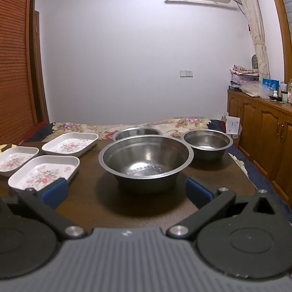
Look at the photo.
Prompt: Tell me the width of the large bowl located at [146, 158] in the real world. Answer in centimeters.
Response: The large bowl located at [146, 158] is roughly 14.9 centimeters across.

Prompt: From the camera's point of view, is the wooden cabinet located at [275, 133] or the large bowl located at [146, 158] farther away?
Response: Of the two, the large bowl located at [146, 158] and the wooden cabinet located at [275, 133], the farther is the wooden cabinet.

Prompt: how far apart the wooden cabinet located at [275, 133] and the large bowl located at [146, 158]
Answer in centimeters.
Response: A straight line from the wooden cabinet located at [275, 133] to the large bowl located at [146, 158] would be 137.9 centimeters long.

